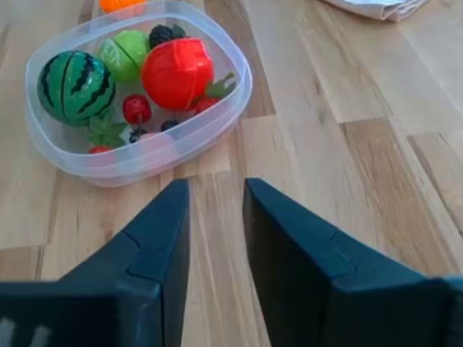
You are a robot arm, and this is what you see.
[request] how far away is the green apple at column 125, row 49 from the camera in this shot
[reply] Approx. 32.8cm
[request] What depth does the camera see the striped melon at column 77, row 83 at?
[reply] Approx. 30.3cm
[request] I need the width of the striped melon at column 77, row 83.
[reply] Approx. 5.4cm
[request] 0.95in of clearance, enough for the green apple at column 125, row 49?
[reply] Nope
